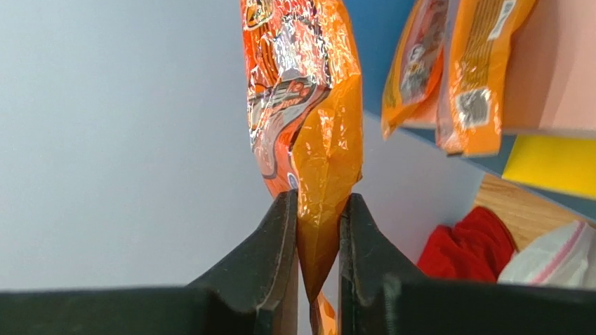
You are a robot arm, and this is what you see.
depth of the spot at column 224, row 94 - 75 cm
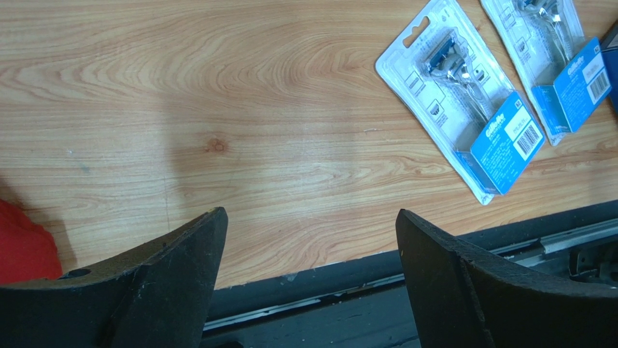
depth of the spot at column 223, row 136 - 24 cm
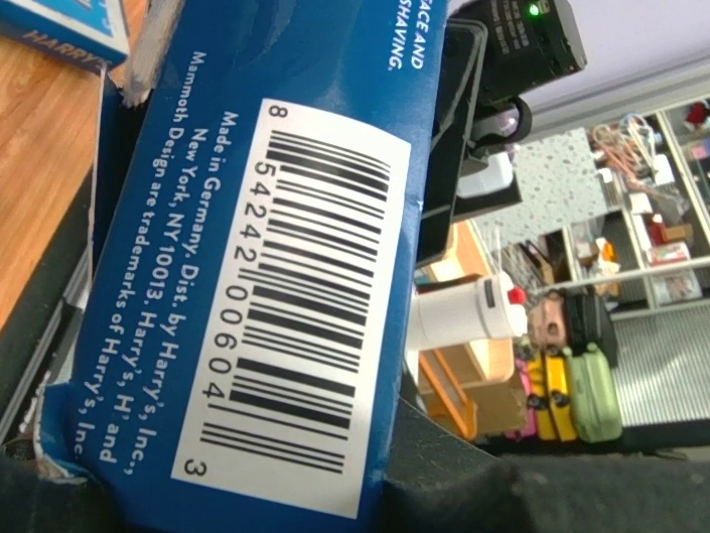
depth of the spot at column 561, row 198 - 269 cm
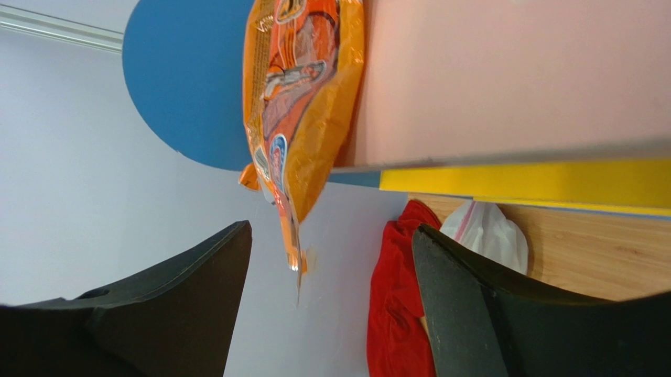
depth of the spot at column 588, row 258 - 42 cm
